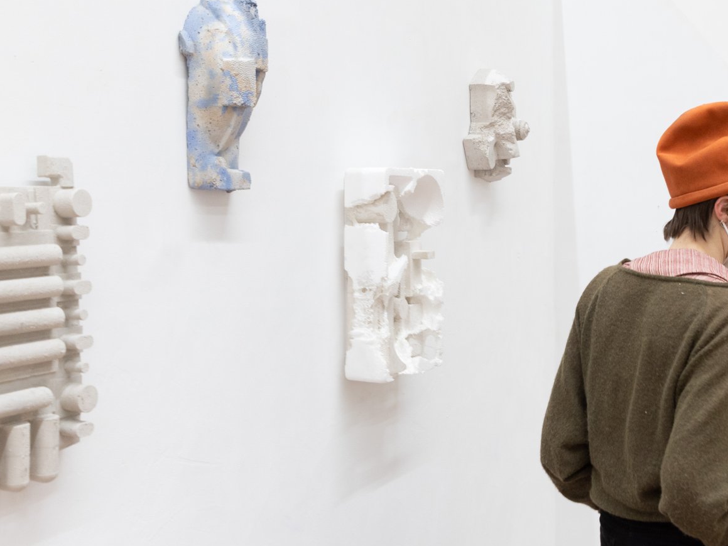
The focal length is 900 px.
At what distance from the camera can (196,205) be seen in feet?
6.17

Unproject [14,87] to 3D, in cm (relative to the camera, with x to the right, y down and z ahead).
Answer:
(-58, -31, 150)

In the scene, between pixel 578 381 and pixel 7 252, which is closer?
pixel 7 252

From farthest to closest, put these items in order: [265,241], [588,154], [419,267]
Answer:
[588,154], [419,267], [265,241]

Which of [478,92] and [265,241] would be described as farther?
[478,92]

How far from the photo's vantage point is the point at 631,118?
12.3 ft

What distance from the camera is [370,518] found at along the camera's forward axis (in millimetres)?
2499

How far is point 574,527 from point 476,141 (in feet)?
5.76

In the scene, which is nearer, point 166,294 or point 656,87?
point 166,294

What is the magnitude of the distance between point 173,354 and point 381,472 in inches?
36.6

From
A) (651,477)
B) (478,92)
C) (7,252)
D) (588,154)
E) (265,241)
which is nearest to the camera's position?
(7,252)

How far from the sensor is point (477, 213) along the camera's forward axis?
121 inches

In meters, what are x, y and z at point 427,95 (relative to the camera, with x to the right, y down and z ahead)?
(0.19, -0.54, 2.75)

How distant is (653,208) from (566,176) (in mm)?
409

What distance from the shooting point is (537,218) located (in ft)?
11.7

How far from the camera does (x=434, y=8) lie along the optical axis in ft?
9.08

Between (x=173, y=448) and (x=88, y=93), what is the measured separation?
0.72m

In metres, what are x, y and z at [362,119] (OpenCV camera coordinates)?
(0.00, -0.41, 2.43)

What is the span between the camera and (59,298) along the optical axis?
154cm

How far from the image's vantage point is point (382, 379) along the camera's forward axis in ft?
7.55

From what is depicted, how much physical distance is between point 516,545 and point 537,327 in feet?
2.75

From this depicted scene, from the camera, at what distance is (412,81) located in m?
2.67

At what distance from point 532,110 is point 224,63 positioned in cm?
195
